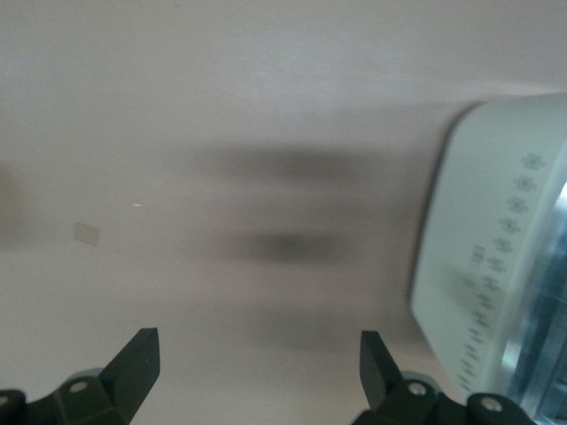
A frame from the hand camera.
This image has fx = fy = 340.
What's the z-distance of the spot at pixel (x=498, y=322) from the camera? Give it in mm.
Approx. 209 millimetres.
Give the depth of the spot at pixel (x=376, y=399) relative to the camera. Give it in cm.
Approx. 12.1 centimetres.
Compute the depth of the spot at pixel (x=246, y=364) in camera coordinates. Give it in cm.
Approx. 42.0 centimetres.
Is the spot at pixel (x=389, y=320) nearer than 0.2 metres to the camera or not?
No.
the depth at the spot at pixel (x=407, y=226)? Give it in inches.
Approx. 14.2 inches.
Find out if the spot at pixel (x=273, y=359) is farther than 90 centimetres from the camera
No.
